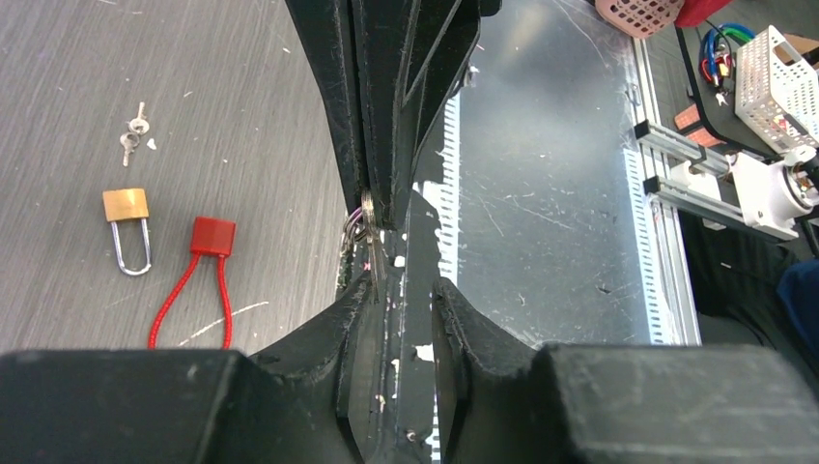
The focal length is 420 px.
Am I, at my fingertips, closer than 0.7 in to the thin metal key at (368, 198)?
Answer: No.
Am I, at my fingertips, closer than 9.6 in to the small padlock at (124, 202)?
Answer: No.
